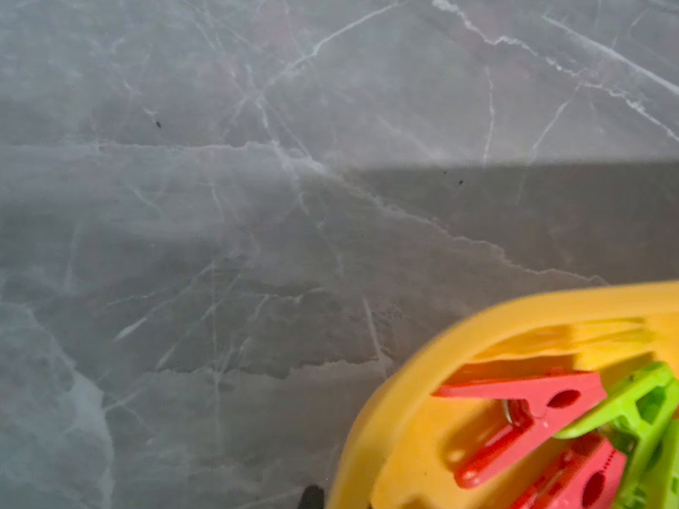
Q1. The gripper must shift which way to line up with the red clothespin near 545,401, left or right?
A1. To bring the tool in line with the red clothespin near 545,401, nudge it right.

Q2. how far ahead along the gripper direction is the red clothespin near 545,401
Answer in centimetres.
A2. The along-axis distance from the fingertips to the red clothespin near 545,401 works out to 2.0 cm.

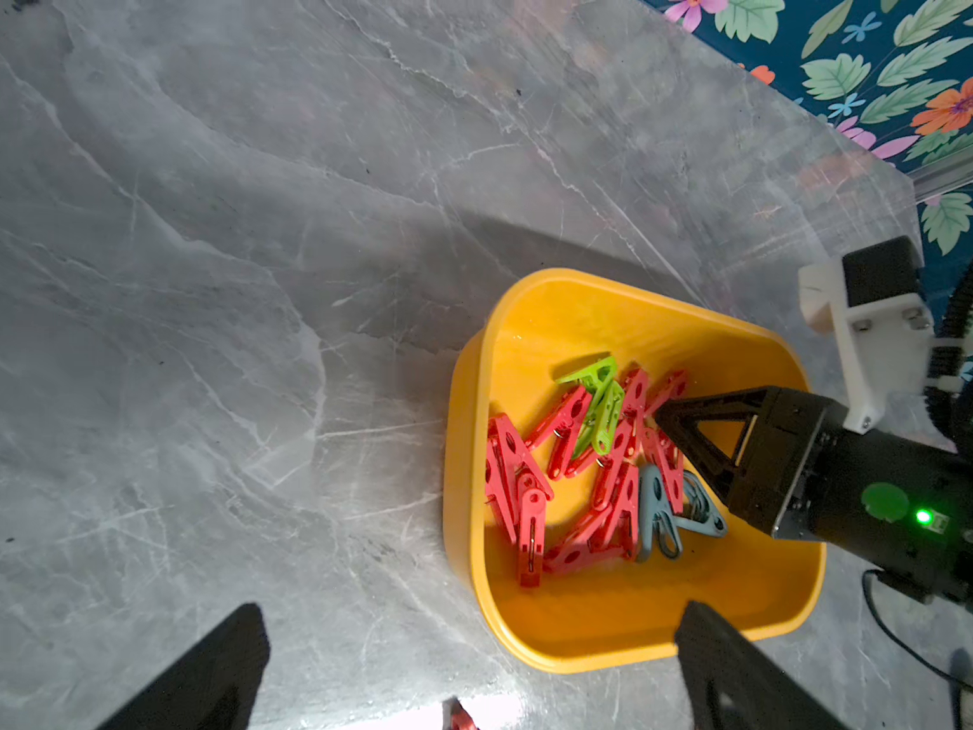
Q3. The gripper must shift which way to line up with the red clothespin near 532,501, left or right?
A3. To bring the tool in line with the red clothespin near 532,501, nudge it right.

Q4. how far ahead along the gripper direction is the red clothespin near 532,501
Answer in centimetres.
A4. The along-axis distance from the fingertips to the red clothespin near 532,501 works out to 11.8 cm.

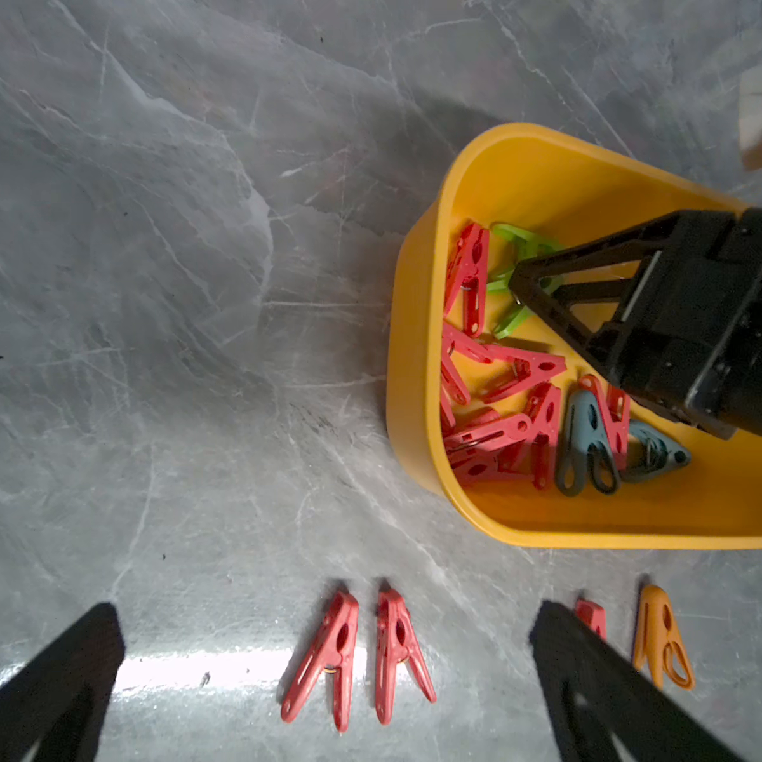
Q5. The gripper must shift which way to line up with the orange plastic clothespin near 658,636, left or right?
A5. To bring the tool in line with the orange plastic clothespin near 658,636, nudge it right.

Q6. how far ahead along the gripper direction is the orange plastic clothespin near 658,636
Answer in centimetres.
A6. The along-axis distance from the fingertips to the orange plastic clothespin near 658,636 works out to 10.1 cm.

